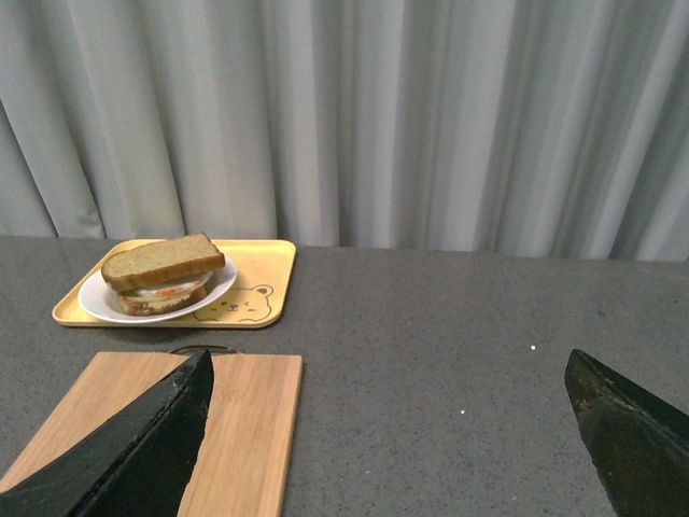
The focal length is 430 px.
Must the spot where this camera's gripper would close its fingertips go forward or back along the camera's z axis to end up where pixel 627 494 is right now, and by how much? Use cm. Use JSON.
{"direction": "back", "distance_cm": 2.0}

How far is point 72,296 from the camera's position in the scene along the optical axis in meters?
0.609

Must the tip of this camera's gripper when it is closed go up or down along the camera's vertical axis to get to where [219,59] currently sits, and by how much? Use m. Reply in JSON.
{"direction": "up", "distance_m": 0.306}

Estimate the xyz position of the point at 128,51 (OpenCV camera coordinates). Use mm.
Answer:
(-300, -295, 589)

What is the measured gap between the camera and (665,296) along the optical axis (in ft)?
2.027

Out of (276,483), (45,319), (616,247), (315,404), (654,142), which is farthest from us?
(616,247)

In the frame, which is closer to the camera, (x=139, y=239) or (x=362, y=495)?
(x=362, y=495)

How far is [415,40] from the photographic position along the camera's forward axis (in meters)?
0.595

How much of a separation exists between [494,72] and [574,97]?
12.0cm

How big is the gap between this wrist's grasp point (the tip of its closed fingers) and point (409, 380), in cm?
39.5

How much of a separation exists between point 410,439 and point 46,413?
369mm

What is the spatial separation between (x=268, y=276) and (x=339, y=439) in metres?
0.317

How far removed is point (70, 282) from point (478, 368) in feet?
1.987

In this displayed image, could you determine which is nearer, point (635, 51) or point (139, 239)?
point (635, 51)

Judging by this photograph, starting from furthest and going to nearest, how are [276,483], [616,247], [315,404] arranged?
[616,247] > [315,404] > [276,483]

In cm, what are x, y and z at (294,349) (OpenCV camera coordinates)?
(-6.2, 10.4, 52.4)

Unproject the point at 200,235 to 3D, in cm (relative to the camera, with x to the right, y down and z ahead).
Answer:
(-20.4, -4.1, 60.7)

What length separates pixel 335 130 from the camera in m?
0.676

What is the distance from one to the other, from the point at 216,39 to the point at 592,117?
1.817ft

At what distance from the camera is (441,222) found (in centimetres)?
75.1

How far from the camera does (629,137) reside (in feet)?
2.059

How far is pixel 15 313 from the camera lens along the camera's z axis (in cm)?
59.0

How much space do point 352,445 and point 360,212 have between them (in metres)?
0.444

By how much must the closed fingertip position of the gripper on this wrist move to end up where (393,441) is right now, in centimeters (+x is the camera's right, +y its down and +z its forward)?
(3.8, 14.6, 30.6)

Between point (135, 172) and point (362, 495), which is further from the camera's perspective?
point (135, 172)

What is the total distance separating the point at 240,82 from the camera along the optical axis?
2.031ft

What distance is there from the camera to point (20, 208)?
74.7 centimetres
